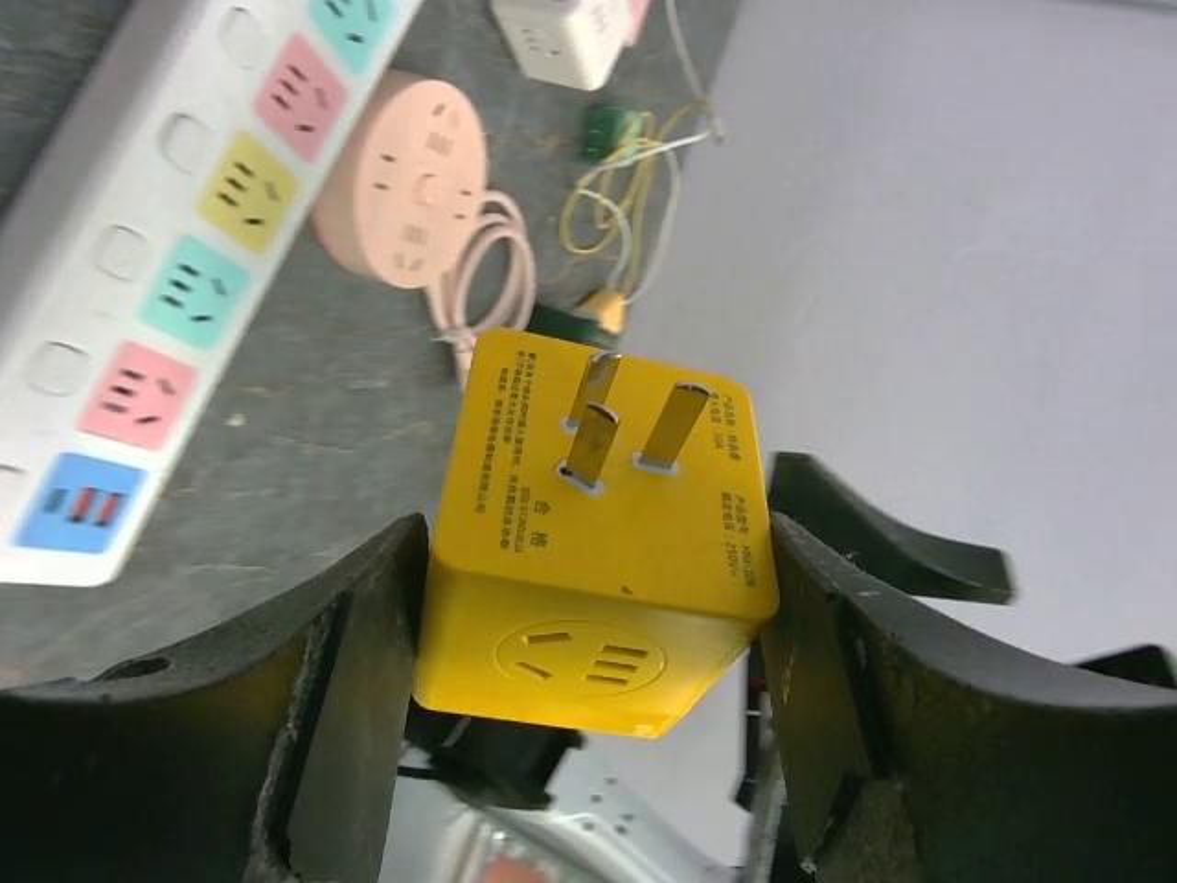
Prompt: For my lab report, what is the width of the yellow cube socket adapter near (602, 578)?
(a) 2 cm
(b) 6 cm
(c) 4 cm
Response: b

Prompt: Need depth of the yellow cube socket adapter near (602, 578) from the camera.
(a) 12 cm
(b) 6 cm
Response: a

